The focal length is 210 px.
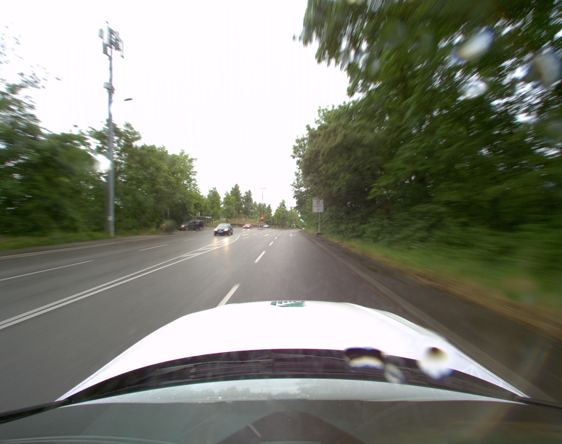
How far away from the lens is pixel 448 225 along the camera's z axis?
7302mm

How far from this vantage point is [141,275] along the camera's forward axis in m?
6.08

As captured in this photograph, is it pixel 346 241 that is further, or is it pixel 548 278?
pixel 346 241

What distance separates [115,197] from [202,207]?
31.0 metres

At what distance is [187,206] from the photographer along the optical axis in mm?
38430

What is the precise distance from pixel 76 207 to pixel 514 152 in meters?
28.2

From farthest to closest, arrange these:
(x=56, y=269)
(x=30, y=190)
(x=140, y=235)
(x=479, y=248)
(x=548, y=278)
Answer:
1. (x=140, y=235)
2. (x=30, y=190)
3. (x=56, y=269)
4. (x=479, y=248)
5. (x=548, y=278)

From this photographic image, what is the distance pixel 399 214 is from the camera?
924 centimetres

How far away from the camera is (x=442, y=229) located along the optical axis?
7.65 m

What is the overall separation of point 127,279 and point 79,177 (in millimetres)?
17682

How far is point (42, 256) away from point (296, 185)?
16765mm

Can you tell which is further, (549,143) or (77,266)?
(77,266)

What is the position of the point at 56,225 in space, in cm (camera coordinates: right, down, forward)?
(-1565, 31, 1437)

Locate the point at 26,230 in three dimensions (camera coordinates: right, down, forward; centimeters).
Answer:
(-1603, 61, 1305)

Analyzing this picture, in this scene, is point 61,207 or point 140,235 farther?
point 140,235

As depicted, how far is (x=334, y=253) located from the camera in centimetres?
948

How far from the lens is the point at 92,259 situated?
872 cm

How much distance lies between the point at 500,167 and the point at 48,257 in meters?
19.1

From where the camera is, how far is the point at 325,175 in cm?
1071

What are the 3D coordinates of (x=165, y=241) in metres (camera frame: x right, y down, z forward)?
(-9.40, 1.63, 16.52)

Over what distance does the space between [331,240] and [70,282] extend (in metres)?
14.0

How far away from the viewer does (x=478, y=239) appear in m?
6.12

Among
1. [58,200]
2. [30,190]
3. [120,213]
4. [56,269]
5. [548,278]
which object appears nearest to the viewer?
[548,278]
